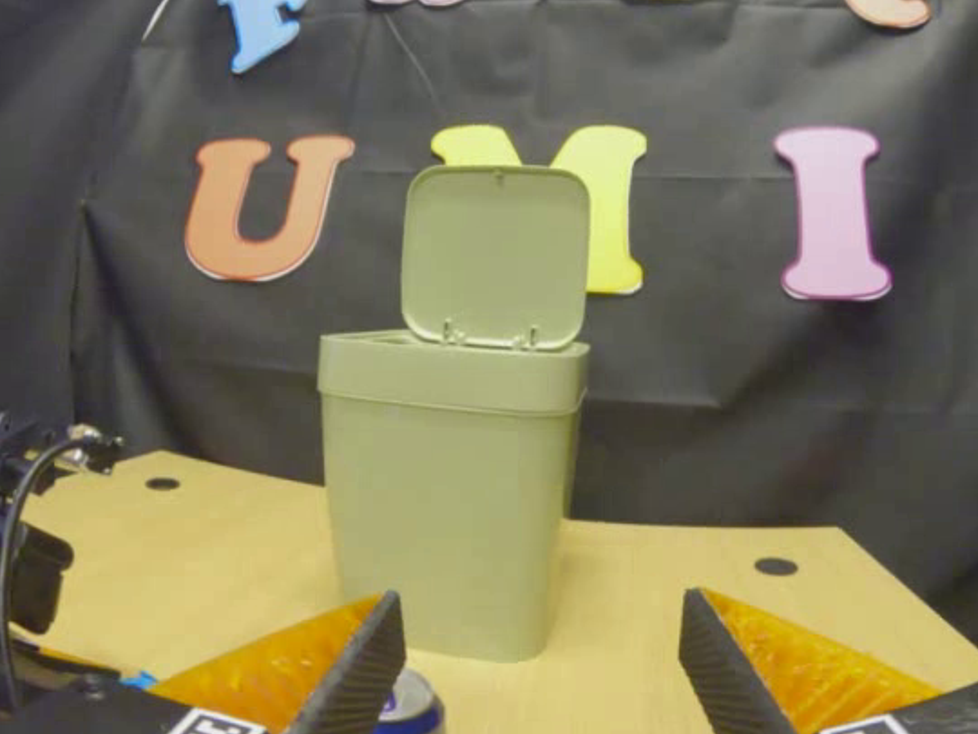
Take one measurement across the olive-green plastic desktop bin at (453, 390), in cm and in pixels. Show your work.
Actual size ≈ 18.8 cm
Edges: (321, 393), (577, 420)
Size in the image = √((577 - 321)² + (420 - 393)²) = 257 px
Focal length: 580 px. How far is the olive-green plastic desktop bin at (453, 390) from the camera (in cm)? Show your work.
Distance = focal length · actual size / size in the image = 580 · 18.8 / 257 = 42.4 cm
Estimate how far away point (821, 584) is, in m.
0.564
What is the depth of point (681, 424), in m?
0.825
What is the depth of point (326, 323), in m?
0.873
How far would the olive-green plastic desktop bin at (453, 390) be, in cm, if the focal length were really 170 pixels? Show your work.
Distance = focal length · actual size / size in the image = 170 · 18.8 / 257 = 12.4 cm
